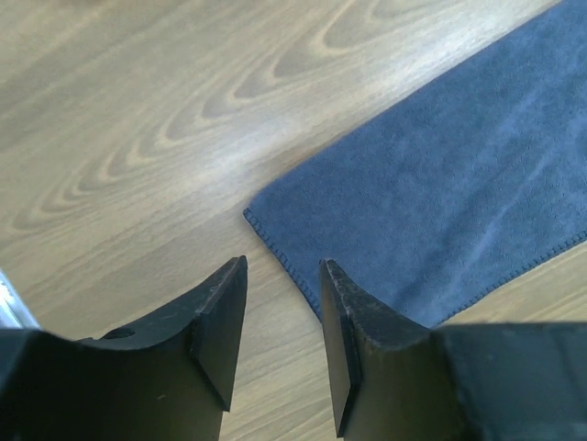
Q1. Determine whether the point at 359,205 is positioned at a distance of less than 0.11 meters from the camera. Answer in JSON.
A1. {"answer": false}

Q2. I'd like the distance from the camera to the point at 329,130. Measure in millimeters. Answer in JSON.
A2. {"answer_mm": 226}

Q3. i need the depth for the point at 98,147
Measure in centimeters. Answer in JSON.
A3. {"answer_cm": 22.5}

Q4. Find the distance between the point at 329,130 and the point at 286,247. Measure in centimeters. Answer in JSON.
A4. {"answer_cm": 8.0}

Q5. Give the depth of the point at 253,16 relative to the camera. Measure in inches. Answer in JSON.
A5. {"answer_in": 8.4}

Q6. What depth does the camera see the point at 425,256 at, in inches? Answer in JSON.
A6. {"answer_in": 9.3}

